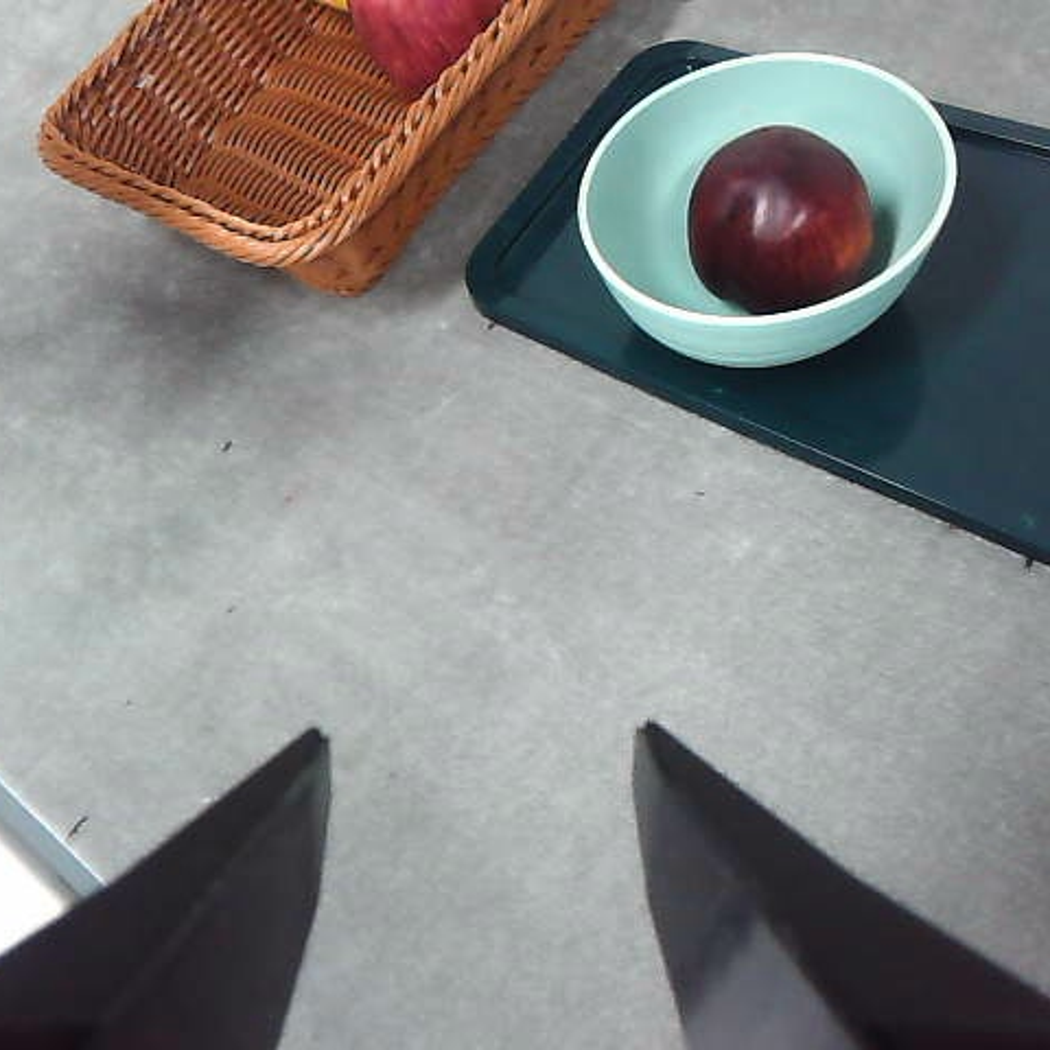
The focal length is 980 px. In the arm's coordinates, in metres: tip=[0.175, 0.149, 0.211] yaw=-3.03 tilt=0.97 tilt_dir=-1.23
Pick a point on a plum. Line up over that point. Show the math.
Plum: at (782, 219)
Spot straight below the gripper: (686, 974)
Offset right in the image ≈ 0.061 m
Offset up in the image ≈ 0.214 m
Image right, in the arm's axes = (cos(yaw), sin(yaw)) = (cos(-3.03), sin(-3.03)) = (-0.994, -0.111)
Image up, in the arm's axes = (-sin(yaw), cos(yaw)) = (0.111, -0.994)
Move = offset right · image right + offset up · image up = 0.061 · (-0.994, -0.111) + 0.214 · (0.111, -0.994) = (-0.037, -0.219) m
Target = tip + move = (0.175, 0.149) + (-0.037, -0.219) = (0.138, -0.070) m
Distance to move = √((-0.037)² + (-0.219)²) = 0.222 m
Lined up before the move (within 0.02 m)? 0.222 ≥ 0.02, so no
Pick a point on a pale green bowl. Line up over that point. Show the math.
Pale green bowl: at (644, 241)
Spot straight below the gripper: (686, 974)
Offset right in the image ≈ 0.015 m (measured in the arm's xy plane; from this camera angle, the point appears left of the landing spot)
Offset up in the image ≈ 0.244 m
Image right, in the arm's axes = (cos(yaw), sin(yaw)) = (cos(-3.03), sin(-3.03)) = (-0.994, -0.111)
Image up, in the arm's axes = (-sin(yaw), cos(yaw)) = (0.111, -0.994)
Move = offset right · image right + offset up · image up = 0.015 · (-0.994, -0.111) + 0.244 · (0.111, -0.994) = (0.012, -0.244) m
Target = tip + move = (0.175, 0.149) + (0.012, -0.244) = (0.187, -0.095) m
Distance to move = √(0.012² + (-0.244)²) = 0.244 m
Lined up before the move (within 0.02 m)? 0.244 ≥ 0.02, so no
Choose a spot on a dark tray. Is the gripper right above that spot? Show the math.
Dark tray: at (1029, 418)
Spot straight below the gripper: (686, 974)
Offset right in the image ≈ 0.129 m
Offset up in the image ≈ 0.162 m
Image right, in the arm's axes = (cos(yaw), sin(yaw)) = (cos(-3.03), sin(-3.03)) = (-0.994, -0.111)
Image up, in the arm's axes = (-sin(yaw), cos(yaw)) = (0.111, -0.994)
Move = offset right · image right + offset up · image up = 0.129 · (-0.994, -0.111) + 0.162 · (0.111, -0.994) = (-0.110, -0.175) m
Target = tip + move = (0.175, 0.149) + (-0.110, -0.175) = (0.065, -0.026) m
Distance to move = √((-0.110)² + (-0.175)²) = 0.207 m
Lined up (within 0.02 m)? 0.207 ≥ 0.02, so no
